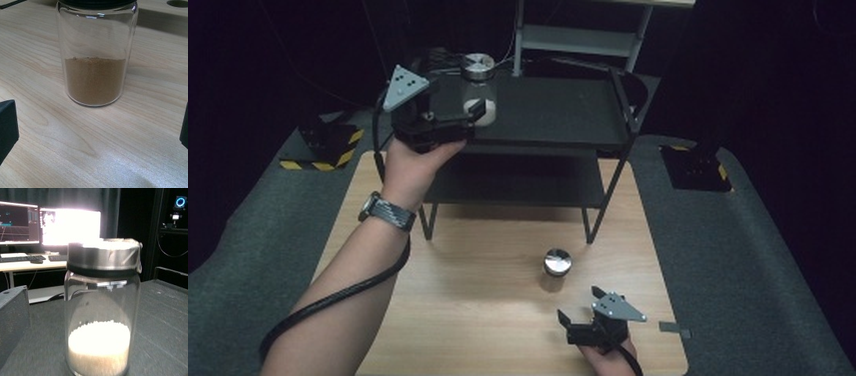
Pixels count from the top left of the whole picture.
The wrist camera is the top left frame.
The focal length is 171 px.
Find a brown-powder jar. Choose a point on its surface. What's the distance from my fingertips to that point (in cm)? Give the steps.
Where the fingertips would meet: pixel (96, 107), depth ≈ 11.2 cm
Brown-powder jar: pixel (96, 59), depth ≈ 10.1 cm
Ahead = object depth - fingertip depth = 10.1 - 11.2 = -1.1 cm
Right of the fingertips ≈ -0.1 cm
Down from the fingertips ≈ -2.9 cm
Straight-line distance = √(ahead² + right² + down²) = √((-1.1)² + (-0.1)² + (-2.9)²) = 3.1 cm
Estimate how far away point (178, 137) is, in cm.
10.9
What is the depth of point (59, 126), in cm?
11.9
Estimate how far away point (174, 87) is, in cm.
14.1
